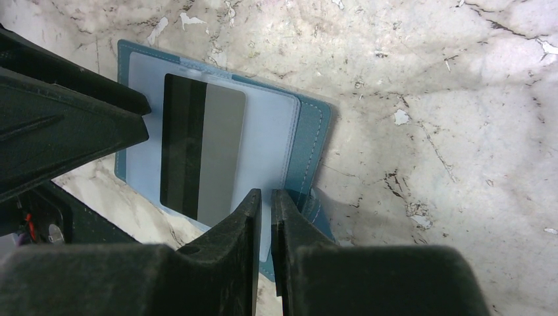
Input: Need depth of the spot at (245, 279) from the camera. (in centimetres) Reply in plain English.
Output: The distance from the camera to the spot at (245, 279) is 8.0 cm.
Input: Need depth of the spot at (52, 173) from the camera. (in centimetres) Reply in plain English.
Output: The distance from the camera to the spot at (52, 173) is 12.9 cm.
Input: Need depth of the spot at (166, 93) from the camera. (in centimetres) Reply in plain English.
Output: The distance from the camera to the spot at (166, 93) is 17.7 cm.
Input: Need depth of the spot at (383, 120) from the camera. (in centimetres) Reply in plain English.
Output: The distance from the camera to the spot at (383, 120) is 12.3 cm.
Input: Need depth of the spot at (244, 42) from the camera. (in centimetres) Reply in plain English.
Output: The distance from the camera to the spot at (244, 42) is 14.9 cm.
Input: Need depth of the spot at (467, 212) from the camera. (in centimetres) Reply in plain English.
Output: The distance from the camera to the spot at (467, 212) is 11.4 cm.
